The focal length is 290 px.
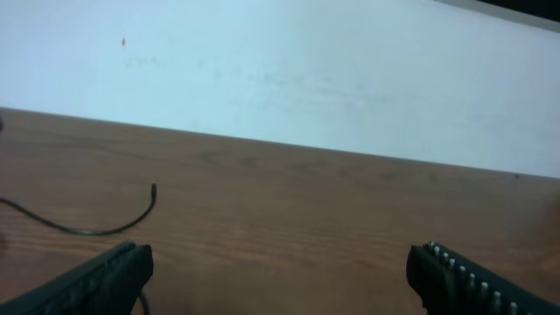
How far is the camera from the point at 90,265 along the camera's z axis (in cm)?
7.3

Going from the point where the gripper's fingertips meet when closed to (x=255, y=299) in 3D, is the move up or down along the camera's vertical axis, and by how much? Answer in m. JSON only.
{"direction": "down", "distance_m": 0.124}

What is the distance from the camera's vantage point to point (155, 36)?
1.744 ft

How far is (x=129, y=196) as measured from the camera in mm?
417

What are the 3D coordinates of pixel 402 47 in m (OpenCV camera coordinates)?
(0.256, -0.234, 0.599)

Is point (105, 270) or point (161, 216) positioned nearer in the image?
point (105, 270)

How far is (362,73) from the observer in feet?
2.013

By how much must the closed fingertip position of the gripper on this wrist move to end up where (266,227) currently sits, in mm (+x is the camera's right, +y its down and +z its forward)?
(-22, 69, 324)

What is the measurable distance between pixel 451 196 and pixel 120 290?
0.682 meters

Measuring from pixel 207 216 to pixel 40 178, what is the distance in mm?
251

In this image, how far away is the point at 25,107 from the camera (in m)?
0.565

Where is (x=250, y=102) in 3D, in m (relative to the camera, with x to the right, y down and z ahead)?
(-0.068, -0.119, 0.615)

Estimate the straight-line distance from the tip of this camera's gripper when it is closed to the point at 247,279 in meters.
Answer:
0.268

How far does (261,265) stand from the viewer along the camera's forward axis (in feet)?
1.174

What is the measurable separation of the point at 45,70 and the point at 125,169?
277 millimetres

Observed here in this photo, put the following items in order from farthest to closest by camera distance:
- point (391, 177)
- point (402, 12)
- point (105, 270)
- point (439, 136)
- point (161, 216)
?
point (439, 136) → point (391, 177) → point (402, 12) → point (161, 216) → point (105, 270)

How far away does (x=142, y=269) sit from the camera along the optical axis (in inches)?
3.79

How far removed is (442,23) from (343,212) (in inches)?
17.62

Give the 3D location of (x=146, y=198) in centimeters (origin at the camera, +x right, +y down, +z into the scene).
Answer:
(-20.2, 6.0, 42.1)

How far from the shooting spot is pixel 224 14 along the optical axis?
527mm

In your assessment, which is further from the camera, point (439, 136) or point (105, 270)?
point (439, 136)

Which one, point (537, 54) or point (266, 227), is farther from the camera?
point (537, 54)

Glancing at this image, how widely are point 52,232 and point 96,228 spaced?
0.045m

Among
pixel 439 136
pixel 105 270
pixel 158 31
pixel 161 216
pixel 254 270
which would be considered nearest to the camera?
pixel 105 270

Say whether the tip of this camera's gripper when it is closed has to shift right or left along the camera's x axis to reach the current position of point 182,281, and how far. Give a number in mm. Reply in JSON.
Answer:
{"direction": "left", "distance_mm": 111}

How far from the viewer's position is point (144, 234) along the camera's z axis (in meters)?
0.363

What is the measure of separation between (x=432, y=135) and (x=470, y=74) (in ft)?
0.522
